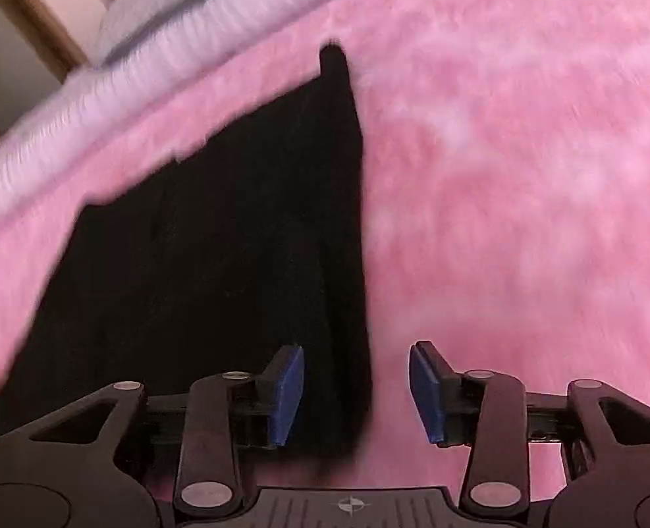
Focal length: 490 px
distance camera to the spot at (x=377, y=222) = 31.7cm
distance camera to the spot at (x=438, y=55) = 42.9cm
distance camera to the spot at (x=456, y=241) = 26.9cm
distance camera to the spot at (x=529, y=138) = 28.8cm
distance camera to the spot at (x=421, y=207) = 30.3cm
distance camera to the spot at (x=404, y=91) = 41.7cm
